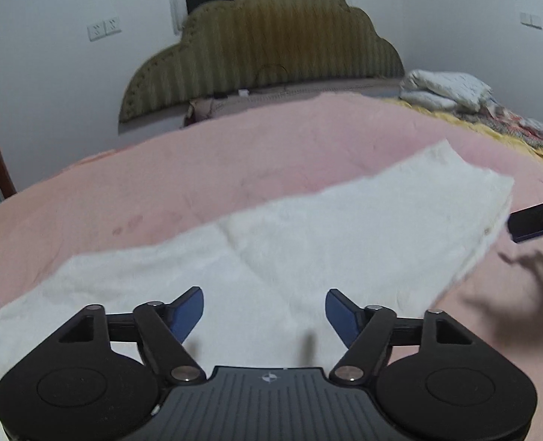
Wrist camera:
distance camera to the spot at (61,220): 14.8 inches
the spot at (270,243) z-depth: 11.4 inches
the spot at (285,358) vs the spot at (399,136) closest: the spot at (285,358)
